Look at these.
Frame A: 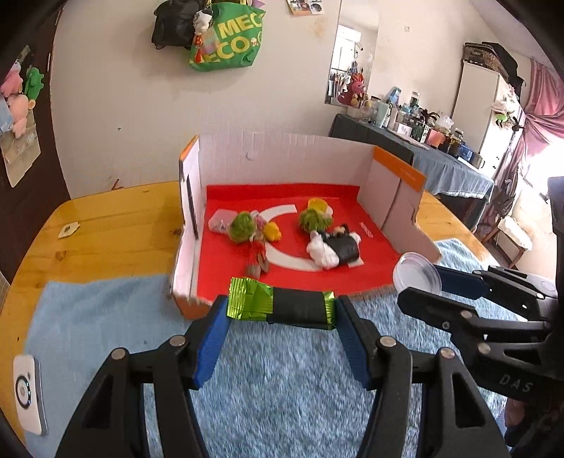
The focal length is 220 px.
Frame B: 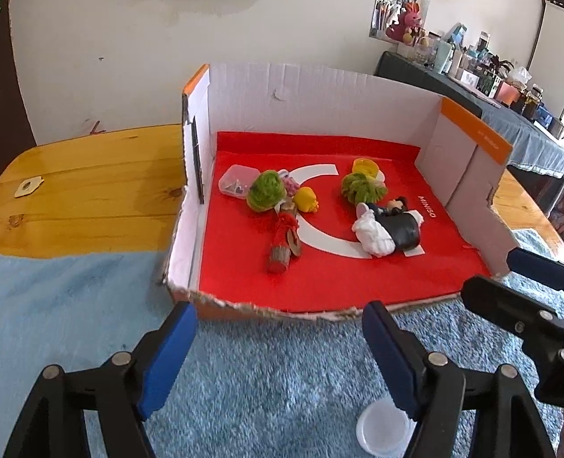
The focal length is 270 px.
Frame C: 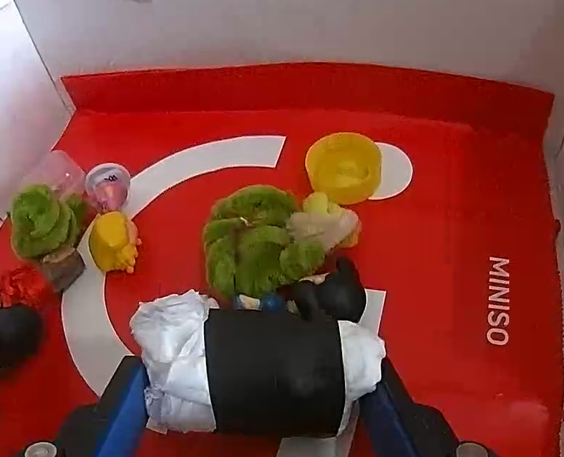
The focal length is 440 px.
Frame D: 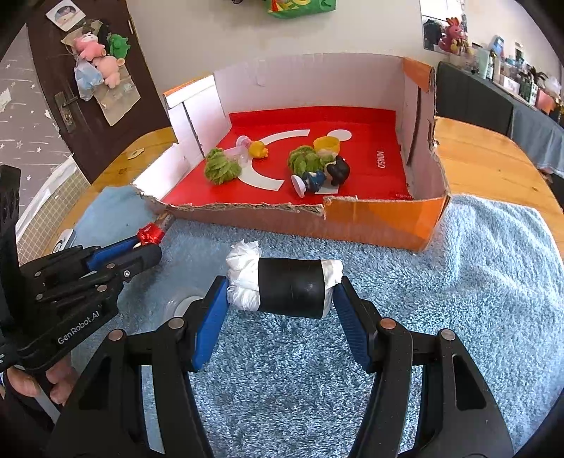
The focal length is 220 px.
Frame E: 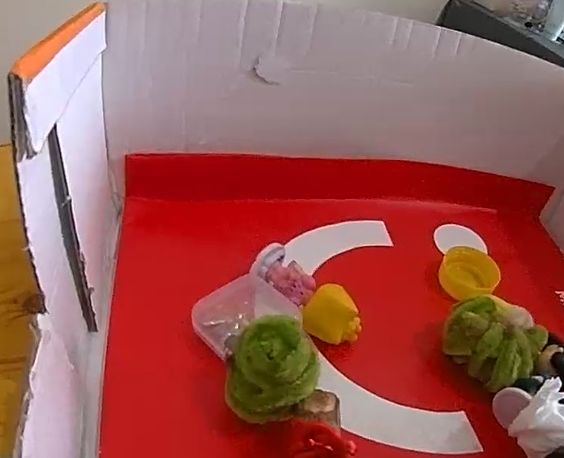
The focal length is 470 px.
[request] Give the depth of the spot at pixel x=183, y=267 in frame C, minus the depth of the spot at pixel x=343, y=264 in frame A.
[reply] -0.079m
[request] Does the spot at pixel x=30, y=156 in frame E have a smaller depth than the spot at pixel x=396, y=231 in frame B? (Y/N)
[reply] Y
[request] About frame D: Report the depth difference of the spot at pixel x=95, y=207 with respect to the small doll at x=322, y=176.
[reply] 0.107m
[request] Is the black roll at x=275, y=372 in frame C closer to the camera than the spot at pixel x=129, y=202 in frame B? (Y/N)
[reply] Y
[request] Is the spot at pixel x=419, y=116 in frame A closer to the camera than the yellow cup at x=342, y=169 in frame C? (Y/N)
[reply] N
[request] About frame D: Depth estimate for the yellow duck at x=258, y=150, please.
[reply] 0.242m
